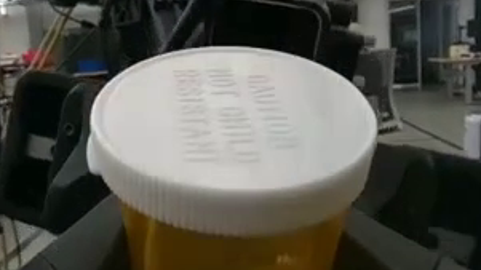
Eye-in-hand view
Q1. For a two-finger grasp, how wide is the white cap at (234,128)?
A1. Roughly 4 centimetres

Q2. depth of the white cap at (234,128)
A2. Roughly 8 centimetres

